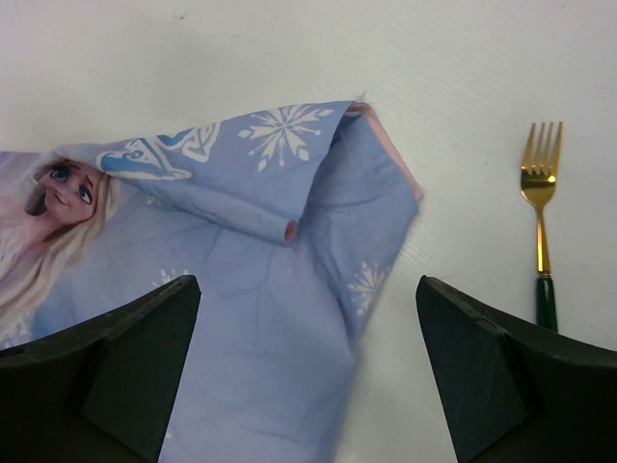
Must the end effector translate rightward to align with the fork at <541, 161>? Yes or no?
Yes
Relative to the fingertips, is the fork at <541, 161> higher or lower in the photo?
Higher
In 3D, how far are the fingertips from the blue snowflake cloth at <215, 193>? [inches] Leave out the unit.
5.9
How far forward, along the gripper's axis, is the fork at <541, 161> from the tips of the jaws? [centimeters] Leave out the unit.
13.7
